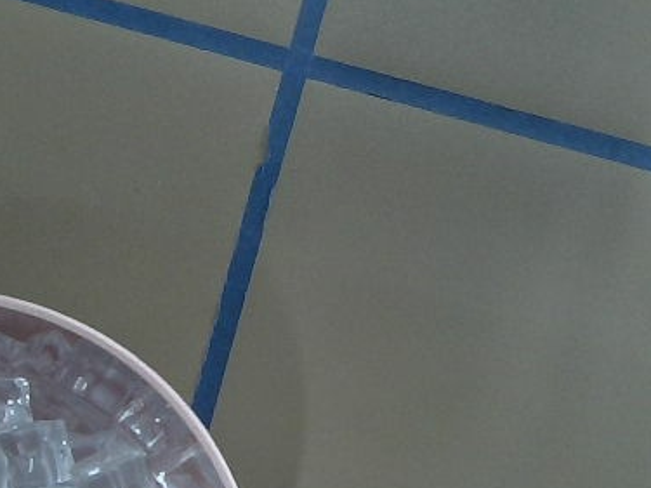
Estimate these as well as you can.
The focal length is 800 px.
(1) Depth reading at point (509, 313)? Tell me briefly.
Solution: Relative to the camera, point (509, 313) sits at a depth of 13.4in.
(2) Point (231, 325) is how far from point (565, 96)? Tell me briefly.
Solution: The vector from point (565, 96) to point (231, 325) has a length of 6.7in.
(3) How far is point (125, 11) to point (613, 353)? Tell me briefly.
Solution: The distance from point (125, 11) to point (613, 353) is 9.8in.
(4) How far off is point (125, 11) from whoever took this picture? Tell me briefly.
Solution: Point (125, 11) lies at roughly 13.3in from the camera.
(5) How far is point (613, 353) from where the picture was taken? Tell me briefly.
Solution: Looking through the camera, point (613, 353) is about 13.4in away.
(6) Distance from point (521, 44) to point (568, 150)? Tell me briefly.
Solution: The distance separating point (568, 150) and point (521, 44) is roughly 1.9in.
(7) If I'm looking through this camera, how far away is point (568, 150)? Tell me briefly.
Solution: Seen from the camera, point (568, 150) lies at a depth of 13.5in.
